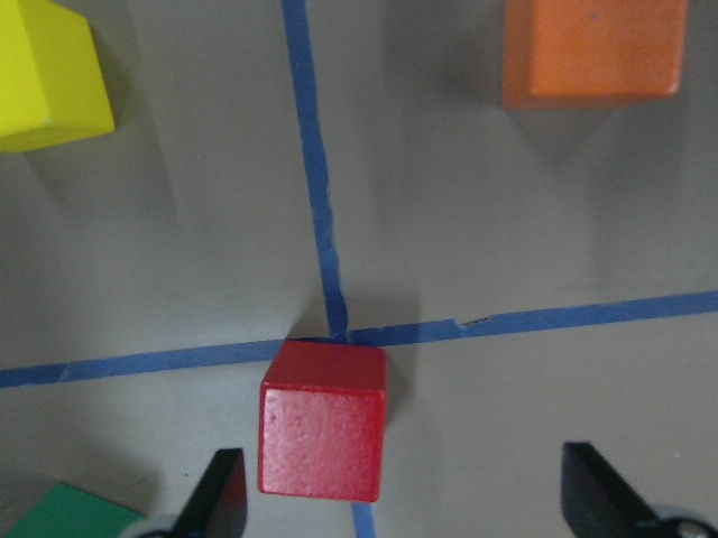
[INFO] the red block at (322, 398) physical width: 4.8 cm.
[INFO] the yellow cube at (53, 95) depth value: 18.8 cm.
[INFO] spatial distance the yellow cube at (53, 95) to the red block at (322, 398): 14.9 cm.
